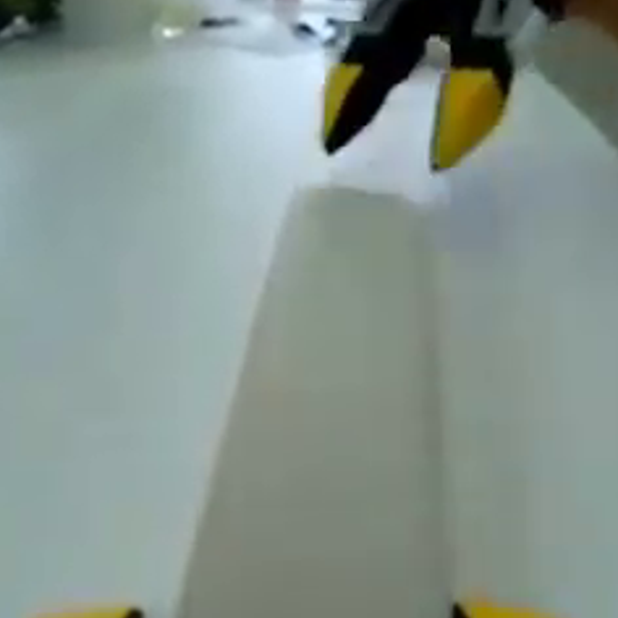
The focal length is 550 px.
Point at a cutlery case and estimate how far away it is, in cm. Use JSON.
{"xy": [310, 587], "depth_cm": 10.2}
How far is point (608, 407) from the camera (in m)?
0.18
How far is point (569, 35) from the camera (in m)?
1.71
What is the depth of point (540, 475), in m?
0.16
